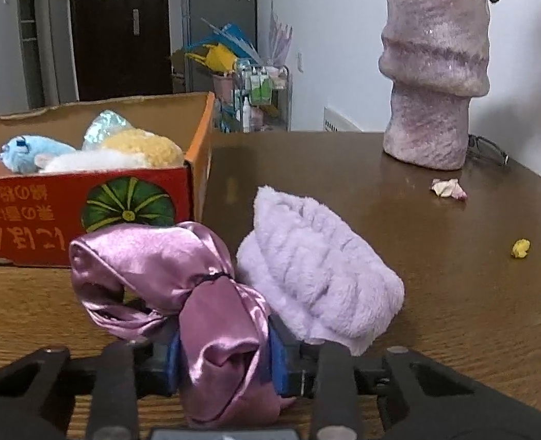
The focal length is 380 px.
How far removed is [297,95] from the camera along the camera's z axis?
1.79 meters

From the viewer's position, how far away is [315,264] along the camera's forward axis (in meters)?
0.14

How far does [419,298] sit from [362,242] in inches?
3.55

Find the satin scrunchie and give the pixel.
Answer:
(168, 274)

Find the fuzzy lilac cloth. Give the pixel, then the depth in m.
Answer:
(318, 269), 0.137 m

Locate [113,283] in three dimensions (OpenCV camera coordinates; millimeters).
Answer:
(-63, 25, 144)

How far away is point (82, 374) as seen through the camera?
0.268 feet

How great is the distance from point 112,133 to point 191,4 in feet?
8.66

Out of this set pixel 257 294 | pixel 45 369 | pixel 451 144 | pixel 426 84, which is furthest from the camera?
pixel 451 144

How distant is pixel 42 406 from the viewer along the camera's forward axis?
0.188ft

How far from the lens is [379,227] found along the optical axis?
0.30 metres

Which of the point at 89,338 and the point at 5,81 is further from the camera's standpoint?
the point at 5,81

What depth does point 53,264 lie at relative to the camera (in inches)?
8.96

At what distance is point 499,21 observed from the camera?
48.3 cm

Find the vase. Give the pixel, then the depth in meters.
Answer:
[437,68], 0.358 meters

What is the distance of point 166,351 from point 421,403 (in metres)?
0.07

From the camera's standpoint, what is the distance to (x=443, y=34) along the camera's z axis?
13.34 inches

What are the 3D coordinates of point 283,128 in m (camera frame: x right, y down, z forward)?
(0.074, -0.491, 2.025)

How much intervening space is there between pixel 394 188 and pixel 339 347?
11.87 inches

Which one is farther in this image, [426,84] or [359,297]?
[426,84]
